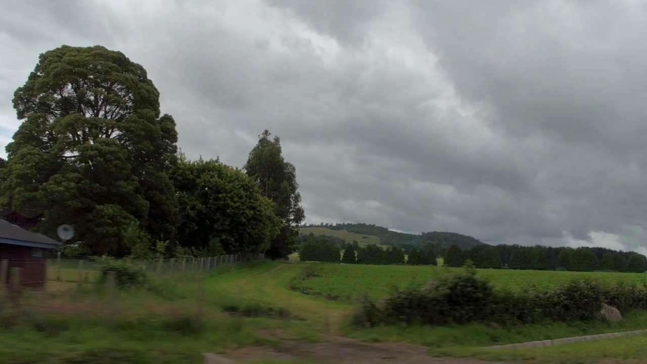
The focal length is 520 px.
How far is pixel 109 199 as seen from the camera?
36969 millimetres

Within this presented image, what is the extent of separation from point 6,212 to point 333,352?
53292 millimetres

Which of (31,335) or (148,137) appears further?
(148,137)

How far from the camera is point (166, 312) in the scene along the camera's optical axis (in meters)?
12.2

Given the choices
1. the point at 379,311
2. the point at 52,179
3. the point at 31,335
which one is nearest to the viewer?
the point at 31,335

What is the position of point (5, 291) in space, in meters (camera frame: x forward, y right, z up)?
(11.23, -6.90, -2.39)

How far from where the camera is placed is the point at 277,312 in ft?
52.2

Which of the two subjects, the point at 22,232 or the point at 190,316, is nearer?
the point at 190,316

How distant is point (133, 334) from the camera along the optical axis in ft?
37.1

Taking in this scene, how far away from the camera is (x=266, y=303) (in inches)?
664

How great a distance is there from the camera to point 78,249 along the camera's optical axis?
38.0 metres

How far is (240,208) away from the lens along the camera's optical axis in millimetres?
54000

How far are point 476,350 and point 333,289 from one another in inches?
1035

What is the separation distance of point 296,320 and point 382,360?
4787mm

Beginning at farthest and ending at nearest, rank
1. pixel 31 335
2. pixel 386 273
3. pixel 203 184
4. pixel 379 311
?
pixel 386 273 > pixel 203 184 > pixel 379 311 > pixel 31 335

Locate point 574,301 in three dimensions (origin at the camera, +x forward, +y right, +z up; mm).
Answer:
(20672, 10053, -4759)

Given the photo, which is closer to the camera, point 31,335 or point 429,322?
point 31,335

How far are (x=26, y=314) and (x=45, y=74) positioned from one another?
3222cm

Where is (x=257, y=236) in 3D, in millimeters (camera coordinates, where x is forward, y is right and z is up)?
(57125, -7343, -6059)

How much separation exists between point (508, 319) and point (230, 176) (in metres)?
41.7

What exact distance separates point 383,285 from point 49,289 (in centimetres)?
3187

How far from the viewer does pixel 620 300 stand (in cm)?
2478

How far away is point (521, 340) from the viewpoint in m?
16.0
